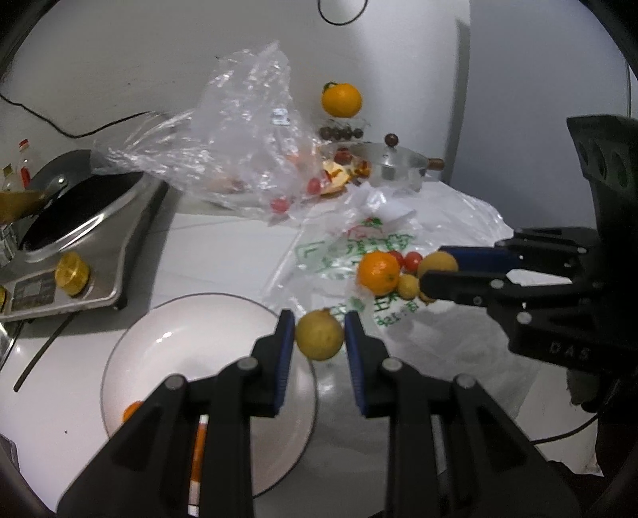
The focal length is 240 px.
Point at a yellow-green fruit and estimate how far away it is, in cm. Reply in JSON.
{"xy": [319, 335], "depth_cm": 11.1}
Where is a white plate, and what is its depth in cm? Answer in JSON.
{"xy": [168, 339], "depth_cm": 18.2}
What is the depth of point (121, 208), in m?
0.234
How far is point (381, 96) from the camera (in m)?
0.612
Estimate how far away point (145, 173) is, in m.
0.293
